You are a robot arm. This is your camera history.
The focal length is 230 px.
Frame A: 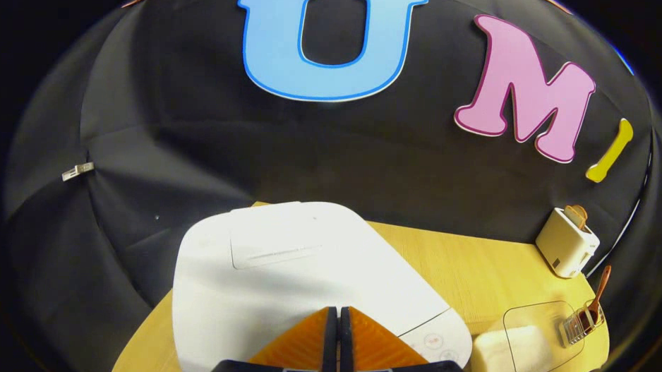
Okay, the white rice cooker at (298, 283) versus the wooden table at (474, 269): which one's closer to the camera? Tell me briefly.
It's the white rice cooker.
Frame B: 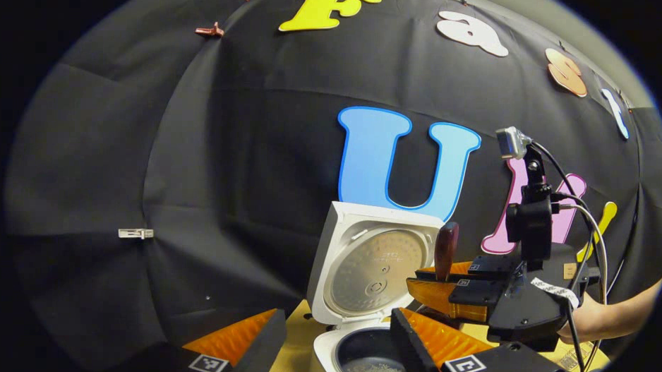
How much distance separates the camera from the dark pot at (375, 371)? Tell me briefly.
Around 29.8 cm.
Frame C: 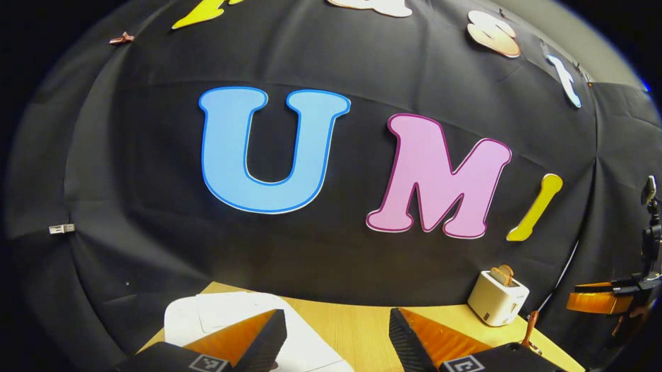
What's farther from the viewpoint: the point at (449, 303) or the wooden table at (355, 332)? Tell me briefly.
The point at (449, 303) is further away.
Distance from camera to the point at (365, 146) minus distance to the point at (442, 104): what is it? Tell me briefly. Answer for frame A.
Estimated 9.2 cm.
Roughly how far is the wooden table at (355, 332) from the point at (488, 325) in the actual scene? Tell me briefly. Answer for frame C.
Approximately 47.9 cm.
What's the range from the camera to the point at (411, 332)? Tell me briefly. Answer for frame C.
9.3 cm from the camera.
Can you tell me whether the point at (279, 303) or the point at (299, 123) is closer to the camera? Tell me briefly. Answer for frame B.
The point at (299, 123) is closest.
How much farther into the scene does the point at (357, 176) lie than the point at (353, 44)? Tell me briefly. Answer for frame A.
Depth difference is 19.0 cm.
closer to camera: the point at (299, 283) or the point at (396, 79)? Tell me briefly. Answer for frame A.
The point at (299, 283) is in front.
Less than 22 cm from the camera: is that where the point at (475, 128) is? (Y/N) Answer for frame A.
N.
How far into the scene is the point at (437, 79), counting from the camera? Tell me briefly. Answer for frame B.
Around 45.8 cm.
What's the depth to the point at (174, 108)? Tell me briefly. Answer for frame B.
Close to 50.7 cm.
